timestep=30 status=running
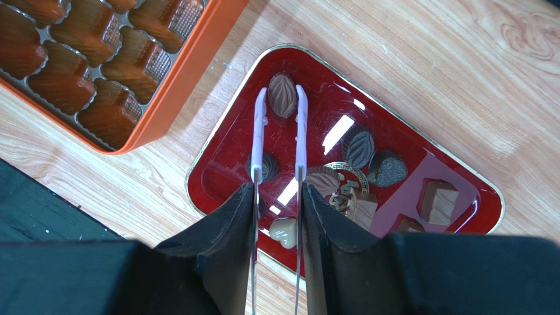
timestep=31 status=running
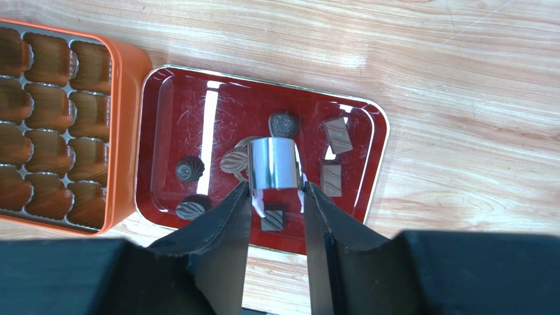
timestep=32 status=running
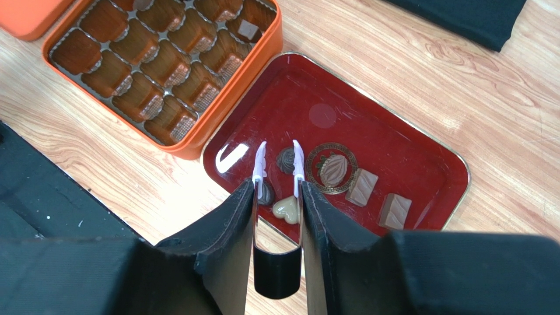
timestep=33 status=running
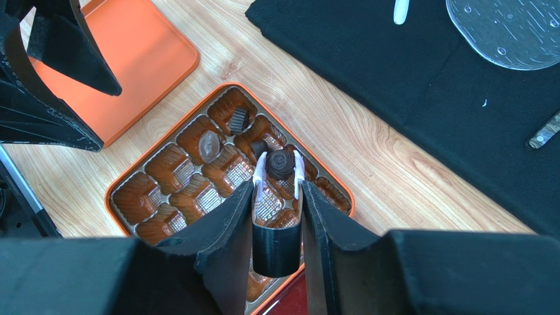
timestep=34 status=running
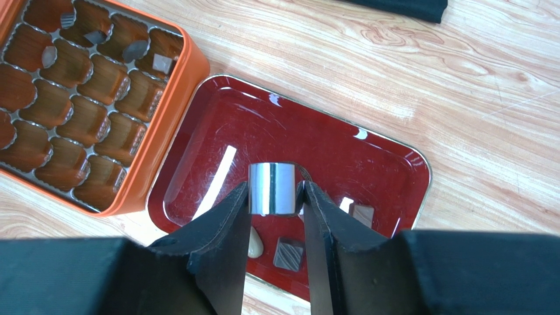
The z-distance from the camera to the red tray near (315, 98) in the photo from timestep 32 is 31 centimeters.
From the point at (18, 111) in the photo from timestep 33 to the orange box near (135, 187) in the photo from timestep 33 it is 12 centimeters.
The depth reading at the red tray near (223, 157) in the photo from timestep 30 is 26 centimeters.
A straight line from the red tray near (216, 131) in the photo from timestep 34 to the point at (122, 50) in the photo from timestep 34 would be 13 centimeters long.
